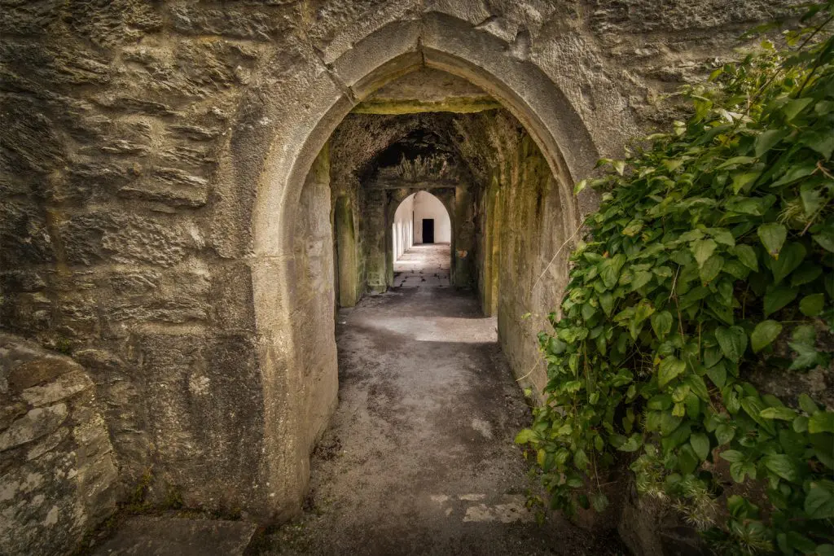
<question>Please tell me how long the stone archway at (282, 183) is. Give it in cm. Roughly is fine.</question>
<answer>approximately 245 centimeters</answer>
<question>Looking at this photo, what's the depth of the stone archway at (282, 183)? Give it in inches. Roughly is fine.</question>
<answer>approximately 74 inches</answer>
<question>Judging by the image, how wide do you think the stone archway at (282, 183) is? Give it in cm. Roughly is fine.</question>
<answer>approximately 161 centimeters</answer>
